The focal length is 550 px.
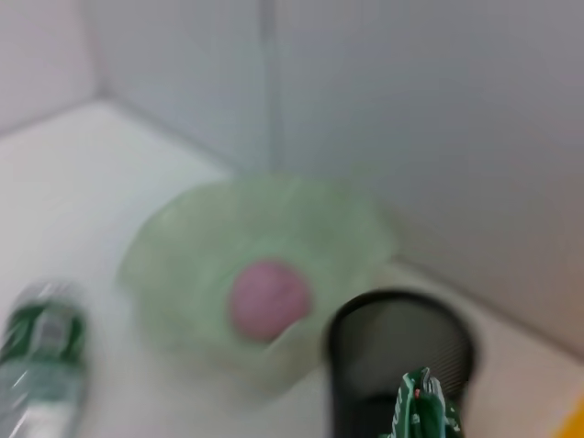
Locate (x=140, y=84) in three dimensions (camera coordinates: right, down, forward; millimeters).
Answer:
(-198, -176, 737)

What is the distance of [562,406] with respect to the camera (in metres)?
0.371

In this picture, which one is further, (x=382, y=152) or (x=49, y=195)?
(x=49, y=195)

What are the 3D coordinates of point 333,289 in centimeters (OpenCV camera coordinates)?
(3.5, 5.9, 45.9)

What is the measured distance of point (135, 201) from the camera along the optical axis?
1.984 feet

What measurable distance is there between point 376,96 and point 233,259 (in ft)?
0.623

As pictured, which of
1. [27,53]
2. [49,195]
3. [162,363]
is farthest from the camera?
[27,53]

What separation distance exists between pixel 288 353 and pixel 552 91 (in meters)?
0.255

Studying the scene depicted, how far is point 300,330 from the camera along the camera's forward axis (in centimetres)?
40.5

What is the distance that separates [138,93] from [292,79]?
337mm

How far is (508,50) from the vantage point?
1.106ft

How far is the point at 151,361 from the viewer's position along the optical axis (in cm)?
43.1

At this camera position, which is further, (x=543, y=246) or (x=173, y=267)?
(x=173, y=267)

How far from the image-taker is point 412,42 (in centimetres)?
38.3

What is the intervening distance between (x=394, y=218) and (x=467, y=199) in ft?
0.252

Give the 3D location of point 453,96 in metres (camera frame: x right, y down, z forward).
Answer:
(0.110, -0.083, 0.380)

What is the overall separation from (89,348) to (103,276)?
0.275 ft

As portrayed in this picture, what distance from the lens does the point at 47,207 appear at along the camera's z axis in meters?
0.608

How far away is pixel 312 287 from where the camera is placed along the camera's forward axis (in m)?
0.446

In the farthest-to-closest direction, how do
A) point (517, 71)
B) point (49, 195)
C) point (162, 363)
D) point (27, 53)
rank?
point (27, 53) → point (49, 195) → point (162, 363) → point (517, 71)

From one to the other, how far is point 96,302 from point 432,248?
0.291 meters

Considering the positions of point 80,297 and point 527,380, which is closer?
point 527,380

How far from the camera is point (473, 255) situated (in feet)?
1.428
